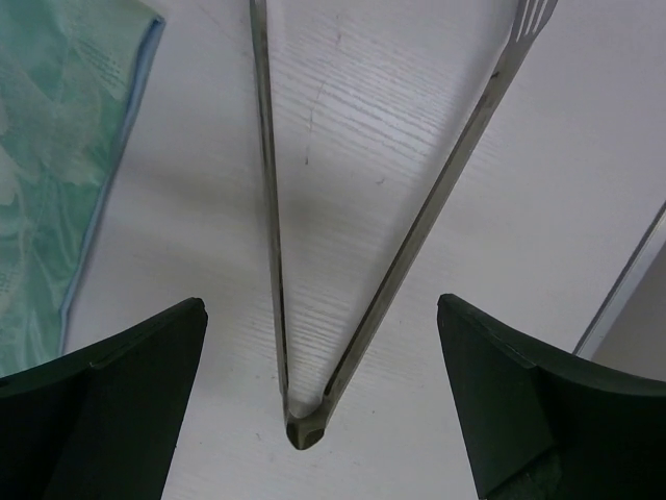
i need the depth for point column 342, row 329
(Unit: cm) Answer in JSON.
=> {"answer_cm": 22.2}
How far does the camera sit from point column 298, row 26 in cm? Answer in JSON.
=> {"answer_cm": 18.3}
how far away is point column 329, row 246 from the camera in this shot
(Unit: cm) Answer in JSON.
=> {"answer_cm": 21.0}
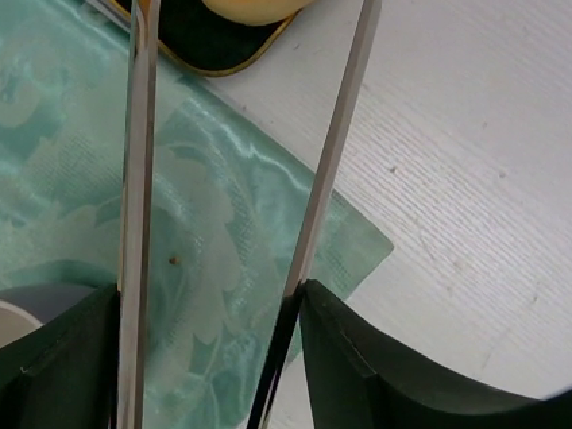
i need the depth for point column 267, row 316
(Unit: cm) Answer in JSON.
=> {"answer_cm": 28.8}
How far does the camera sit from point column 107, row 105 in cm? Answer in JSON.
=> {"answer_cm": 29.3}
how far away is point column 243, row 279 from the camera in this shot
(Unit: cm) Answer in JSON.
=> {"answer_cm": 29.0}
